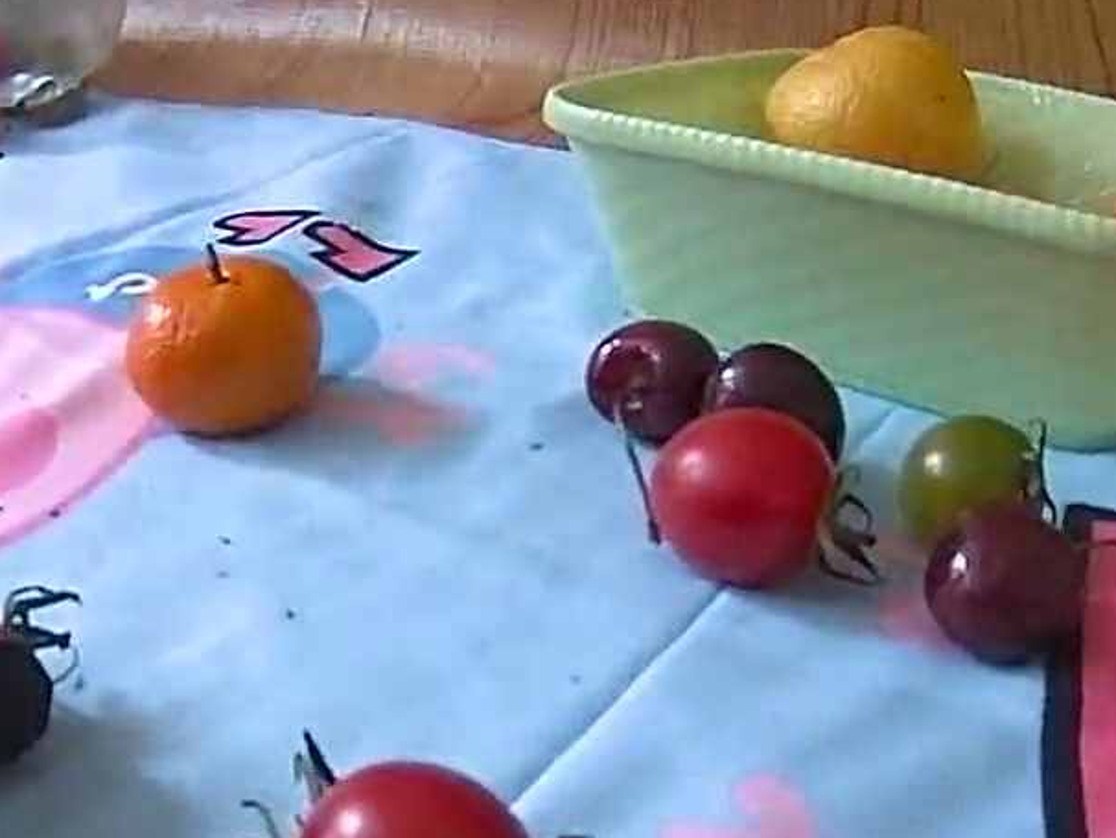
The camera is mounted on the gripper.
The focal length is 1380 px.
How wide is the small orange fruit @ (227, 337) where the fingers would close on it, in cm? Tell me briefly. For the small orange fruit @ (227, 337), the width is 4.1 centimetres.
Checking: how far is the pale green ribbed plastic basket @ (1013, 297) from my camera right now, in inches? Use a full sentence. The camera is separated from the pale green ribbed plastic basket @ (1013, 297) by 9.9 inches.
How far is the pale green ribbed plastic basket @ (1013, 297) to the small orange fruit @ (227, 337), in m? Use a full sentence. Measured point to point, the pale green ribbed plastic basket @ (1013, 297) and the small orange fruit @ (227, 337) are 0.160 metres apart.
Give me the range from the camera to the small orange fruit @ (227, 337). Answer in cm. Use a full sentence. The small orange fruit @ (227, 337) is at a depth of 27.7 centimetres.
